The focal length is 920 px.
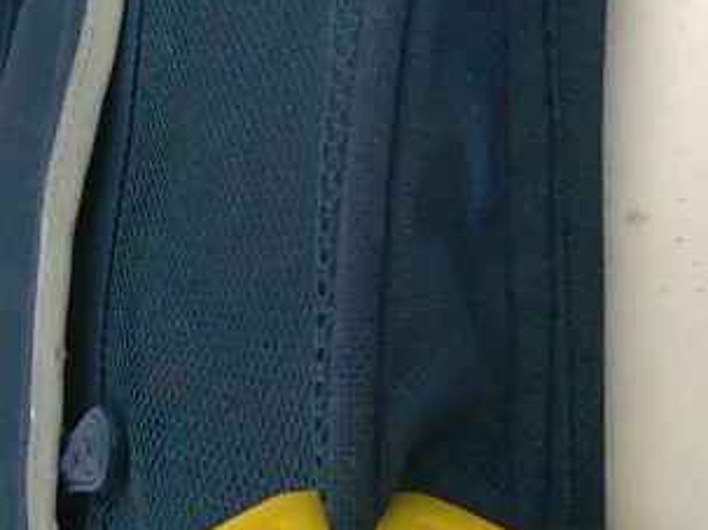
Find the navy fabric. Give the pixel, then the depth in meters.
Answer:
(407, 222), 0.091 meters

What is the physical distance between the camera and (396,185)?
3.47 inches

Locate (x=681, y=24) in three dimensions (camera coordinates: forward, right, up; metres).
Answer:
(0.098, 0.036, 0.026)

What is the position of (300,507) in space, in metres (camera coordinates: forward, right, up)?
(0.089, -0.005, -0.023)

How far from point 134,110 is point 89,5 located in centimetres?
1.6

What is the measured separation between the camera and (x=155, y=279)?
120 millimetres

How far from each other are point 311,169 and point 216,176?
0.056ft

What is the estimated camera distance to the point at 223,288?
11.2cm

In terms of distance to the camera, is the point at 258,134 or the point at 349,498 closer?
the point at 349,498

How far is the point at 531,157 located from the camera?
10.5 centimetres

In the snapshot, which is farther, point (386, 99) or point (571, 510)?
point (571, 510)

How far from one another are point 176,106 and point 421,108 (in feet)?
0.132

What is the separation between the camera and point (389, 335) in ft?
0.294

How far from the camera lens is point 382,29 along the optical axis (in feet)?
0.287

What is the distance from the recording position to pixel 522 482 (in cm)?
10.5

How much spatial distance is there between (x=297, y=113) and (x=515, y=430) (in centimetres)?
4.4

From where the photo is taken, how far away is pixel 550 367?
0.107 meters
